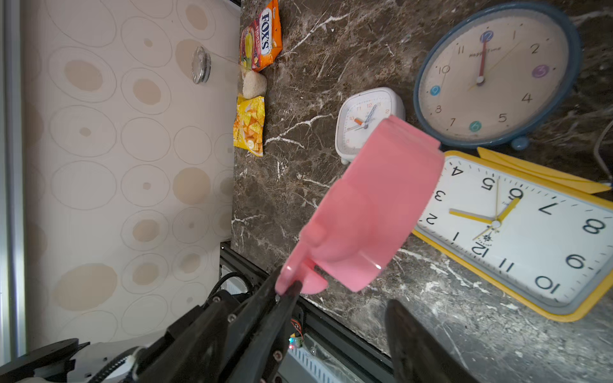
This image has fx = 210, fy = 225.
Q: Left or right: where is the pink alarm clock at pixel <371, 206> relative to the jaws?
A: Pretty sure it's right.
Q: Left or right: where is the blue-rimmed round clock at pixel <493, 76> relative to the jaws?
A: Pretty sure it's right.
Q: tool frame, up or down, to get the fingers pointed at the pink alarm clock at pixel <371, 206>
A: Shift up.
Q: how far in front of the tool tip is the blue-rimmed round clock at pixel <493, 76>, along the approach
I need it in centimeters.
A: Something like 17.2 cm.
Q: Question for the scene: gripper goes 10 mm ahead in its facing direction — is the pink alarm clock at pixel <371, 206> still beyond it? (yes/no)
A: yes
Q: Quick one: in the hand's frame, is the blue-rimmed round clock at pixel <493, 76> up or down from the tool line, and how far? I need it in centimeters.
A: You'd move 8.7 cm up.
